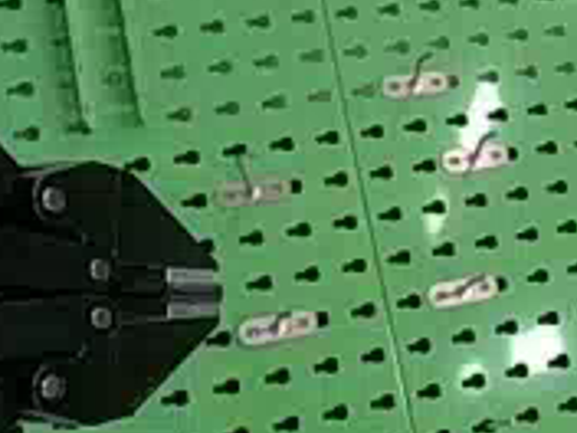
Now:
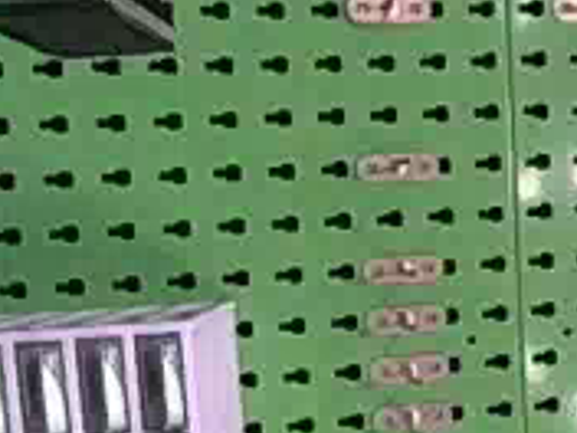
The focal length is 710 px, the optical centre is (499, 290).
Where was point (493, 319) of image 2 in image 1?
out of view
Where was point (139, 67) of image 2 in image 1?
[45, 429]
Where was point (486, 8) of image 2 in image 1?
[368, 309]
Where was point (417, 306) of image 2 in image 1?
out of view
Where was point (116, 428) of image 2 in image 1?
out of view
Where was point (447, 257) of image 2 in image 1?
out of view
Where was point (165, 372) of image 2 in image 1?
out of view
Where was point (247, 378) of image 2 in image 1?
out of view
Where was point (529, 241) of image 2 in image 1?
out of view
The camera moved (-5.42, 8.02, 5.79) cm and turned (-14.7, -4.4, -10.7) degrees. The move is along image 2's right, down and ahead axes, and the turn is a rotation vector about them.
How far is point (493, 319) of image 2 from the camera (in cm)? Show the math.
Same point in image 1: out of view, so can't triangulate
Depth by eye ≈ 71.9 cm
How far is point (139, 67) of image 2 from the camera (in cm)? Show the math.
Same point in image 1: (45, 429)
Lens distortion: small
Without the rotation = (45, 429) rotated by (14.7, 4.4, 10.7) degrees = (119, 166)
Disparity in y = 166 − 67 = 99 px
Pixels from centre = 166 − 290 = -124 px
Depth = (focal length × move down − pixels from centre × move ahead) ÷ disparity = (710 × 8.02 − (-124) × 5.79) ÷ 99 = (5694.2 − (-717.96)) ÷ 99 = 6412.16 ÷ 99 = 64.8 cm
